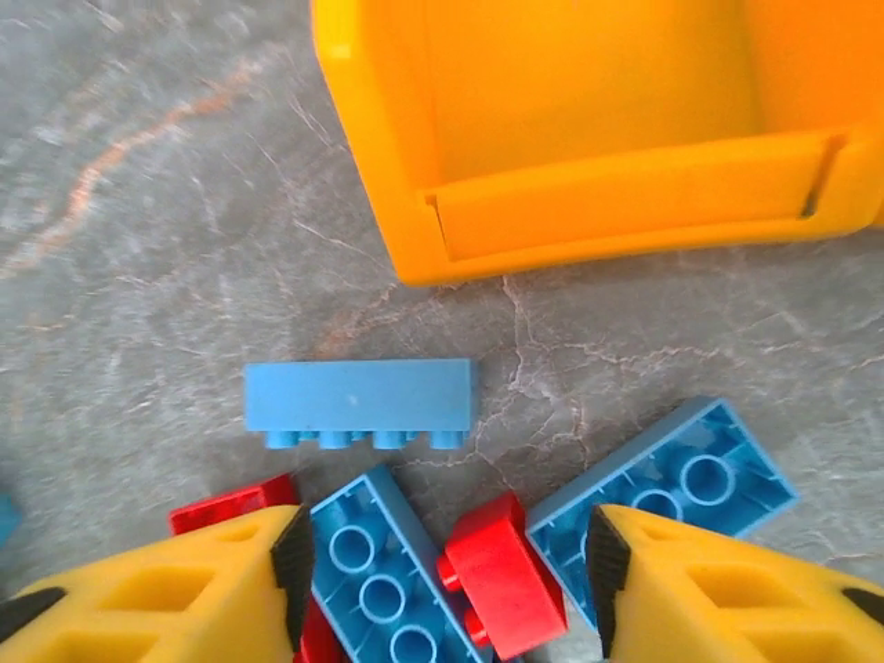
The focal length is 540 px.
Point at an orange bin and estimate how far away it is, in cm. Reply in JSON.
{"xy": [526, 134], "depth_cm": 17.4}
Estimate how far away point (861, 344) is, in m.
0.158
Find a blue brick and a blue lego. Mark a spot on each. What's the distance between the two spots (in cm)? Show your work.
Blue brick: pixel (379, 593), depth: about 15.3 cm
Blue lego: pixel (336, 404), depth: about 14.7 cm
Gap in the image plane: about 5.6 cm
Depth gap = 15.3 - 14.7 = 0.6 cm
Distance = sqrt(gap in the image plane^2 + depth gap^2) = sqrt(5.6^2 + 0.6^2) = 5.6 cm
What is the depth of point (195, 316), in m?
0.189
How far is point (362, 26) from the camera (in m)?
0.108
